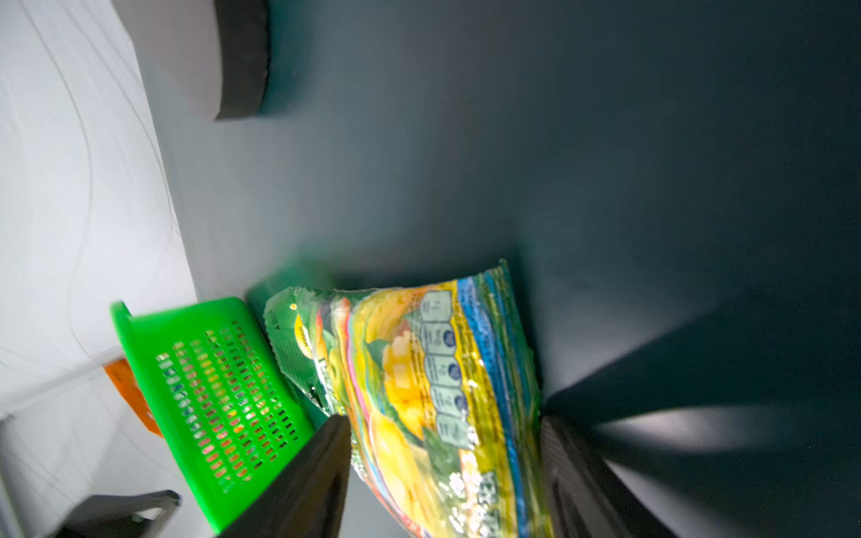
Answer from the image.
Distance from the claw tips to the green basket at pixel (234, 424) is estimated at 29 centimeters.
